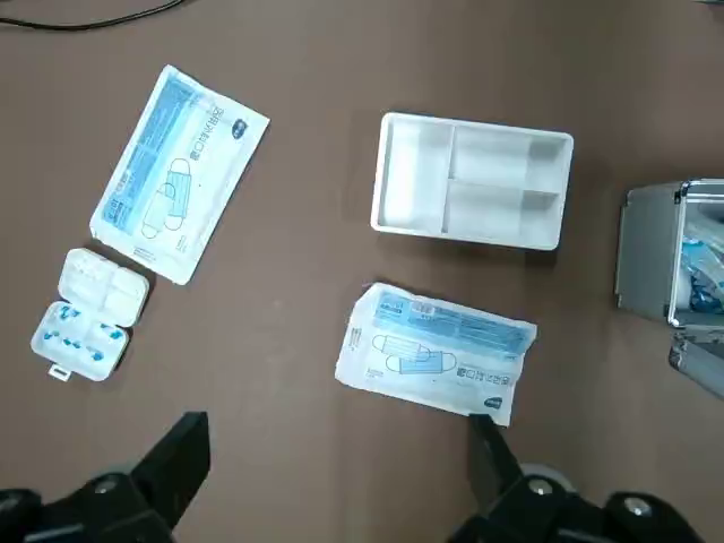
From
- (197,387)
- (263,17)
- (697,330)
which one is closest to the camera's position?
(697,330)

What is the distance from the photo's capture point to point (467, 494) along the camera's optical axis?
61.0cm

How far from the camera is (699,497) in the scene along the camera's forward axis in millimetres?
609

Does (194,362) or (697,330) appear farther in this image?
(194,362)

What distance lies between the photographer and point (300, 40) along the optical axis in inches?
21.86

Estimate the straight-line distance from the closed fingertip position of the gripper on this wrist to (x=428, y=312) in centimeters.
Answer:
42.8

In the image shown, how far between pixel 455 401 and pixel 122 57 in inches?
24.57

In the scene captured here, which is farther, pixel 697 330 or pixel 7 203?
pixel 7 203

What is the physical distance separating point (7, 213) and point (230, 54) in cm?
36.3

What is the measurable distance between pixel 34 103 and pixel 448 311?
23.72 inches

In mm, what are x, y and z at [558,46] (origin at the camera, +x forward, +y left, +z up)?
(553, -247, 294)

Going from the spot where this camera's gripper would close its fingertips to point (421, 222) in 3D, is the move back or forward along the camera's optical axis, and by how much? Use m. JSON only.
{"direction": "forward", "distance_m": 0.415}

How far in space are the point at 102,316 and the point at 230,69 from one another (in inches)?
14.39

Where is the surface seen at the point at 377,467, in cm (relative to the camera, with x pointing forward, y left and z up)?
(60.8, -1.9, -26.4)

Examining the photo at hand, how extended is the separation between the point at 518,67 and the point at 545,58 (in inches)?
1.42

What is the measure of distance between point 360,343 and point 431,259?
0.14m

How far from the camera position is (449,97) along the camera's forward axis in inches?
22.07

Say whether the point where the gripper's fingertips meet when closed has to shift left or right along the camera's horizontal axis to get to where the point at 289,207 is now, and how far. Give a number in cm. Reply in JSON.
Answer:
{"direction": "left", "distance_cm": 9.0}

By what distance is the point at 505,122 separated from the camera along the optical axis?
563mm

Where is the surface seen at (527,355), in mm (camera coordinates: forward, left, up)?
(591, -221, -105)

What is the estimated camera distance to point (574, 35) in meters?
0.55

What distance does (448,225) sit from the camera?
571 millimetres

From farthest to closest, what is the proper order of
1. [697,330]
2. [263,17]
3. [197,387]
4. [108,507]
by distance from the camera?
1. [197,387]
2. [263,17]
3. [697,330]
4. [108,507]

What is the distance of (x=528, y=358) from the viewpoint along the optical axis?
591 mm

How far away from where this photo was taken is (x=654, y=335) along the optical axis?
0.59 meters

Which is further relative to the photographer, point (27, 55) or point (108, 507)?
point (27, 55)

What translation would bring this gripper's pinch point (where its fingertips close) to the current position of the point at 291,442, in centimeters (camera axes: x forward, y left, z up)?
(44.9, 9.2, -17.8)
